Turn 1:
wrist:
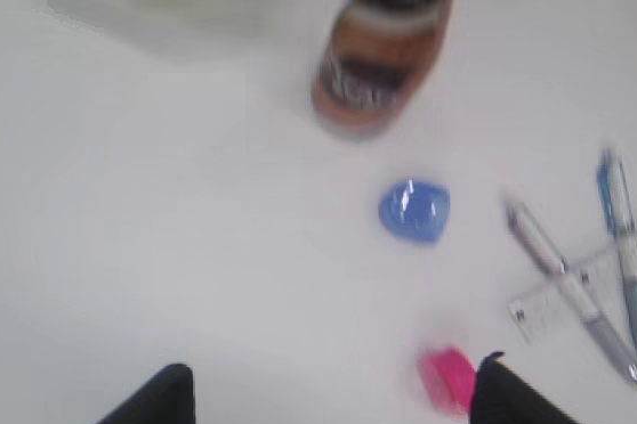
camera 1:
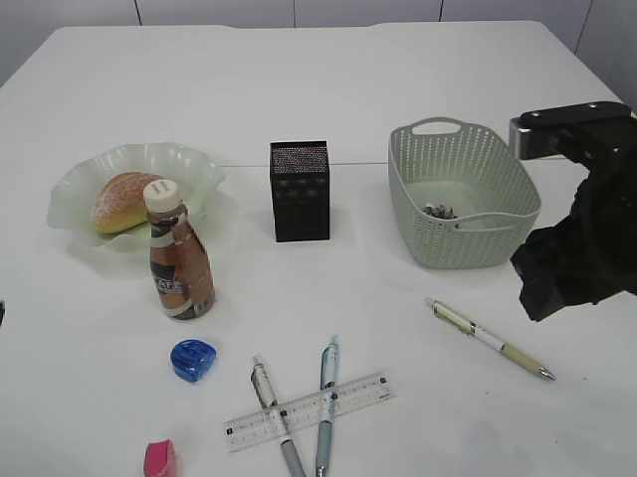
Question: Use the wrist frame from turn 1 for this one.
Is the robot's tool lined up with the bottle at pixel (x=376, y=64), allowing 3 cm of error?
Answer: no

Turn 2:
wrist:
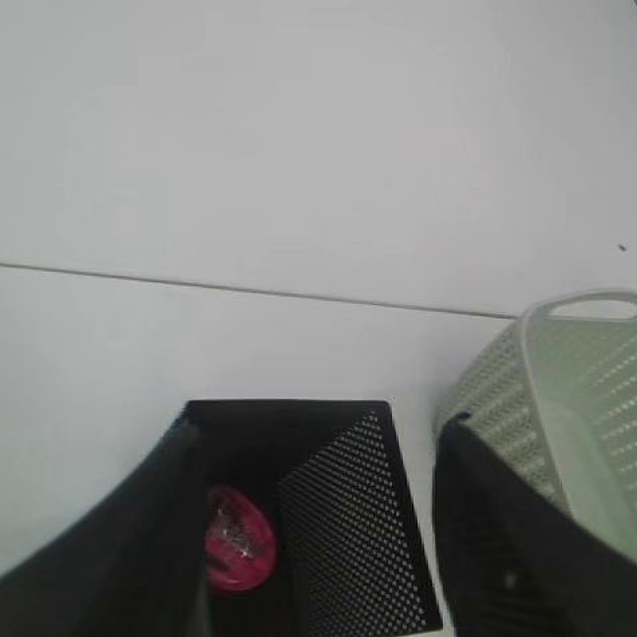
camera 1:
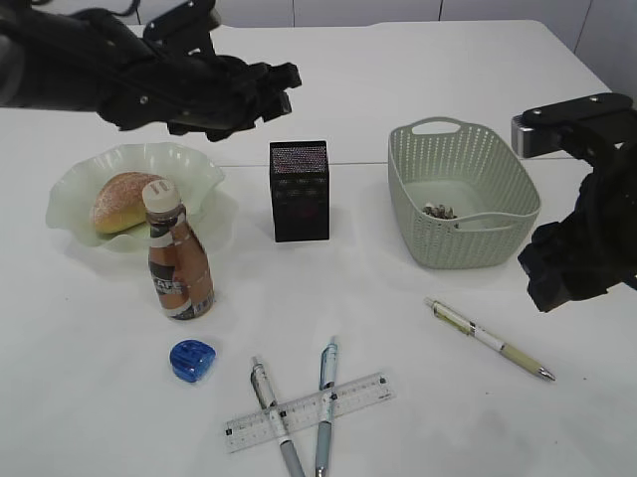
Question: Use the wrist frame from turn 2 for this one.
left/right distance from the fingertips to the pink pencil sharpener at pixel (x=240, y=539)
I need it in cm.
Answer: Best guess: 3.1 cm left.

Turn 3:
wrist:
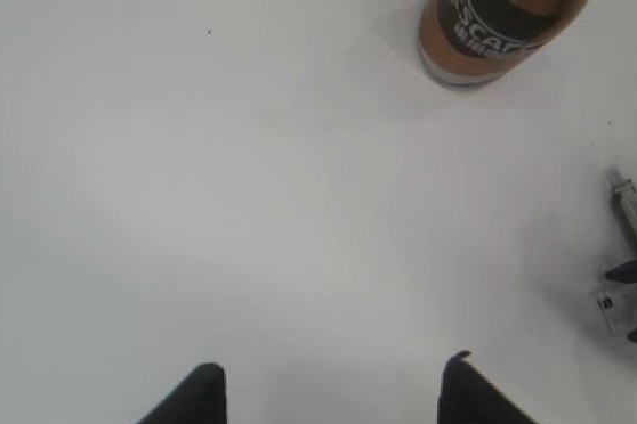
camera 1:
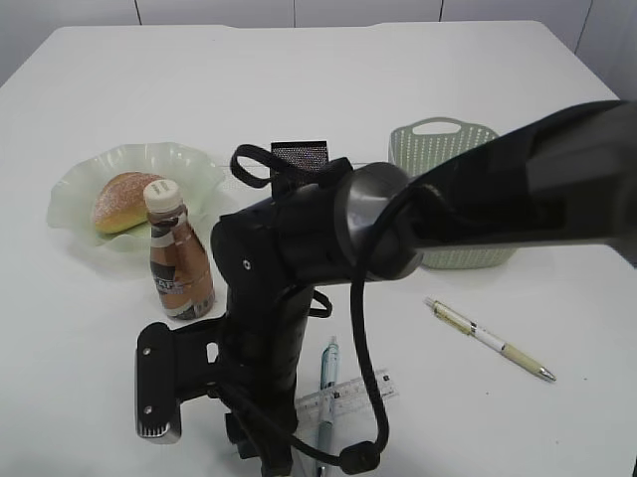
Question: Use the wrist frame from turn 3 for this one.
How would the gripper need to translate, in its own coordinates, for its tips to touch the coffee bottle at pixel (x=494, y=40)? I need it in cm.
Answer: That's 7.4 cm right, 7.2 cm up and 17.2 cm forward.

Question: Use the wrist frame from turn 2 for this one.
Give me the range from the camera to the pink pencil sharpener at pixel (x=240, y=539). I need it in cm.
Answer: 26.8 cm or so.

